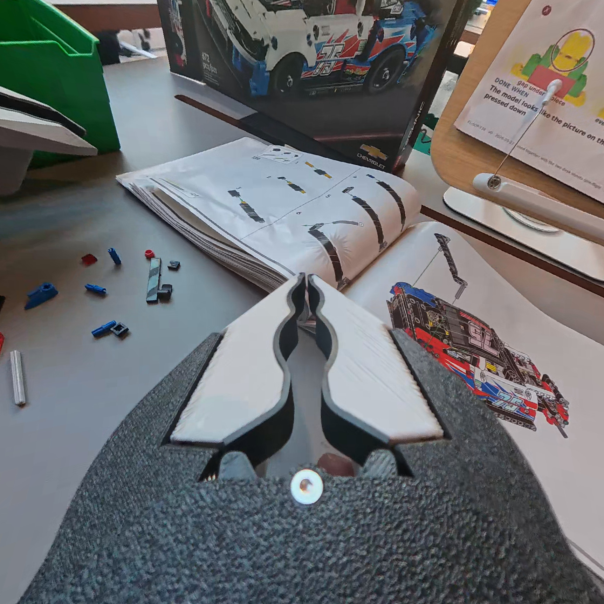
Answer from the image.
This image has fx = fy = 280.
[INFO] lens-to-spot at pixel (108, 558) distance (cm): 4.3
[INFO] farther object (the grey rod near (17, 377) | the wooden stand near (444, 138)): wooden stand
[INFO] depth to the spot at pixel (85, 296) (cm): 22.5
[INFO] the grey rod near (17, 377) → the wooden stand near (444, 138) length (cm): 40.9
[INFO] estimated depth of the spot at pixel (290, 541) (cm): 4.4
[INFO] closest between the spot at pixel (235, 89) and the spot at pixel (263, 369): spot at pixel (263, 369)
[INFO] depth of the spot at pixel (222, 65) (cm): 46.6
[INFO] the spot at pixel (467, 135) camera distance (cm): 28.7
